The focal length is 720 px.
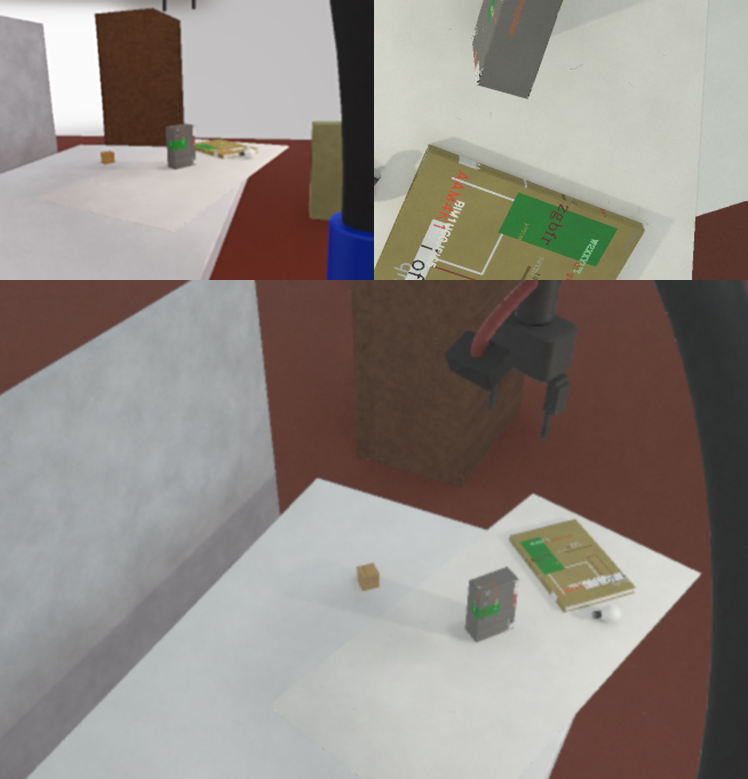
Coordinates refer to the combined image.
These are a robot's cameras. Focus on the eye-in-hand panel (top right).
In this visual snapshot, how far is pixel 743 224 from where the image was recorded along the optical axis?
1531 mm

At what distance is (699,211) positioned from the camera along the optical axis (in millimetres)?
566

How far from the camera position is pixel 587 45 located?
1.635ft

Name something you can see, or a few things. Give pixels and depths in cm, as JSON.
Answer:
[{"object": "book", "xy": [504, 248], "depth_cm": 54.1}, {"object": "box", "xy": [515, 23], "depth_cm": 38.5}]

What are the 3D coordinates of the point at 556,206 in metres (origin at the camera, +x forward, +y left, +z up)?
(0.533, 0.004, -0.049)

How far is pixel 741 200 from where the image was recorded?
56.7 centimetres

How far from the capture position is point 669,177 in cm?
54.9

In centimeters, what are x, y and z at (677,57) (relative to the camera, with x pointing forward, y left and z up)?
(51.1, -8.1, 5.7)

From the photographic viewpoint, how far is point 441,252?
536 mm

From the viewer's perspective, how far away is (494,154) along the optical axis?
0.522m

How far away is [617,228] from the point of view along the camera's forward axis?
0.548 metres
